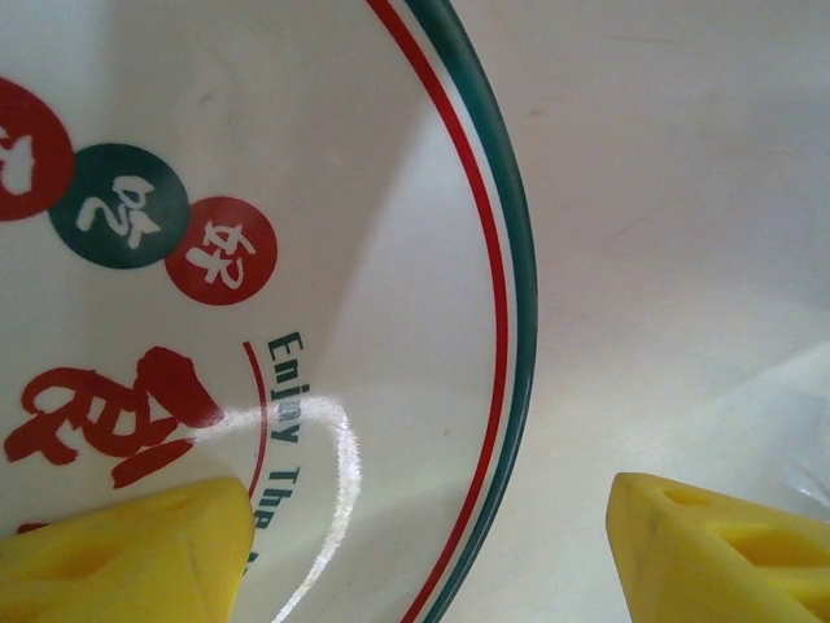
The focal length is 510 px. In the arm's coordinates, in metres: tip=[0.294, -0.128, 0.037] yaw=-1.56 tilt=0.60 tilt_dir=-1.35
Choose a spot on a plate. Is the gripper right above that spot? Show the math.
Plate: pixel (269, 273)
Where the gripper would land: (373, 450)
Offset right in the picture: about -0.018 m
Offset up in the picture: about 0.042 m
Picture right, in the arm's axes = (cos(yaw), sin(yaw)) = (cos(-1.56), sin(-1.56)) = (0.011, -1.000)
Picture up, in the arm's axes = (-sin(yaw), cos(yaw)) = (1.000, 0.011)
Move = offset right * picture right + offset up * picture up = -0.018 * (0.011, -1.000) + 0.042 * (1.000, 0.011) = (0.042, 0.018) m
New position = tip + move = (0.294, -0.128) + (0.042, 0.018) = (0.336, -0.110) m
Distance to move = sqrt(0.042^2 + 0.018^2) = 0.046 m
Lined up (within 0.02 m)? 0.046 >= 0.02, so no
